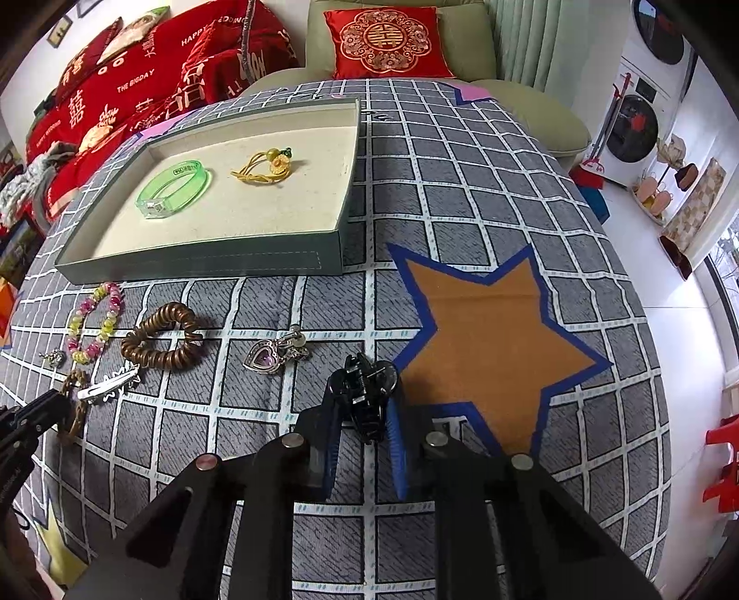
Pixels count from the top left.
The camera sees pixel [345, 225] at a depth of 150 millimetres.
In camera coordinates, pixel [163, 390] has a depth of 130 millimetres.
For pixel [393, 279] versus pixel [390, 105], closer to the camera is pixel [393, 279].
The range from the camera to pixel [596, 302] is 149 millimetres.
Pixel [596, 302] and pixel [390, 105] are 330 millimetres apart.
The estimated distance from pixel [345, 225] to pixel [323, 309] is 48 millimetres.
